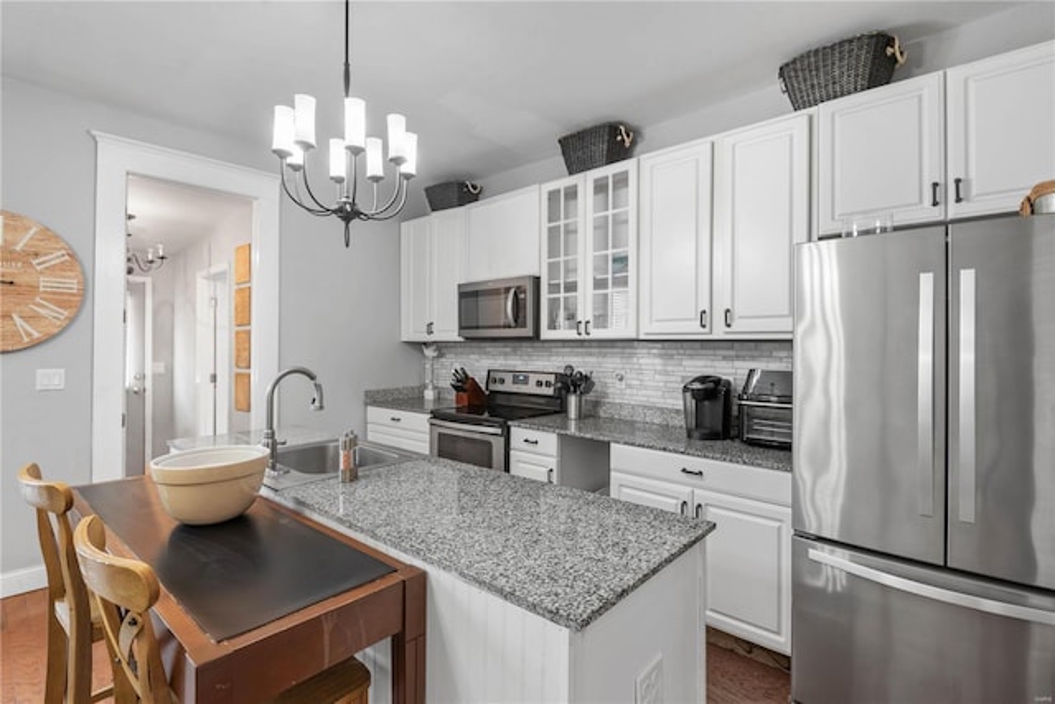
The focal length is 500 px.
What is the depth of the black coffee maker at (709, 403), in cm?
248.8
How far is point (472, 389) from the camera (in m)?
3.682
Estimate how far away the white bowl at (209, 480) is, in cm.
128.6
